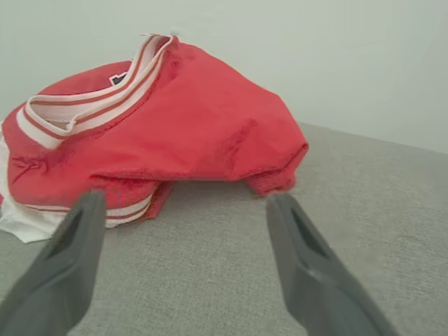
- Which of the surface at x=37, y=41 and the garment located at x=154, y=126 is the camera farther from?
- The surface at x=37, y=41 is further away.
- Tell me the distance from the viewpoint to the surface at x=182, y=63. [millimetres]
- Maybe 392 millimetres.
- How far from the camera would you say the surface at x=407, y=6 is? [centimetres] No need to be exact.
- I'd say 66 centimetres.
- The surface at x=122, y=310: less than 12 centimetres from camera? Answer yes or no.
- no
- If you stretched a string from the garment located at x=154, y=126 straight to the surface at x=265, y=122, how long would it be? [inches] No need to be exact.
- I get 4 inches.
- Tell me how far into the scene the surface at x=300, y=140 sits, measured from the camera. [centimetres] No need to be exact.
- Around 34 centimetres.
